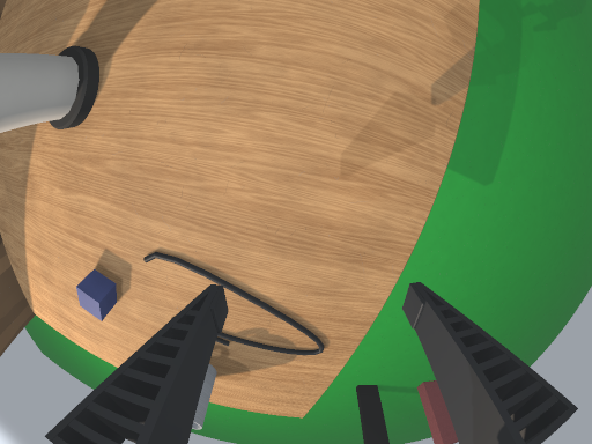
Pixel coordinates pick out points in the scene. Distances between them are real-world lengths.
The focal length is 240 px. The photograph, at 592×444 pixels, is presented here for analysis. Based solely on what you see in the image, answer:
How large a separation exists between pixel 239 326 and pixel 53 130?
0.336 metres

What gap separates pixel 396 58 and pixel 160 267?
11.85 inches

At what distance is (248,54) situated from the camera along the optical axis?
0.486 ft

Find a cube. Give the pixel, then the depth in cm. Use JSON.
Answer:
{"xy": [97, 294], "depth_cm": 21.4}

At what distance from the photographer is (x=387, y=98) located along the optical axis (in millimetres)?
160

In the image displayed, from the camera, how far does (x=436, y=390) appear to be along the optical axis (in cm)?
159.1

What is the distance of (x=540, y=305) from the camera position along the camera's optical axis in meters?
1.360

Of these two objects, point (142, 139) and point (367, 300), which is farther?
point (367, 300)

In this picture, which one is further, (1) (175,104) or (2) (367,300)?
(2) (367,300)

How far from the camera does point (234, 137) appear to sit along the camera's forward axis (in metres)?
0.175

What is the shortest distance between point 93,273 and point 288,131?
30.3 cm

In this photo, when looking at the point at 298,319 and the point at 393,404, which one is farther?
the point at 393,404

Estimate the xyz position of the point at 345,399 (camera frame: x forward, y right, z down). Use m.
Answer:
(1.766, 0.459, 1.659)

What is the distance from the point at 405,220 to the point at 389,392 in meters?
2.370

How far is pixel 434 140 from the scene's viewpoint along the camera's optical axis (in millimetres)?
171

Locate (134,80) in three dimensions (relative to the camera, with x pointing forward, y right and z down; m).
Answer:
(0.151, -0.143, -0.126)

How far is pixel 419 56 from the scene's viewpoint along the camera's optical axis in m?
0.142

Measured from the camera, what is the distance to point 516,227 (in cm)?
102.9
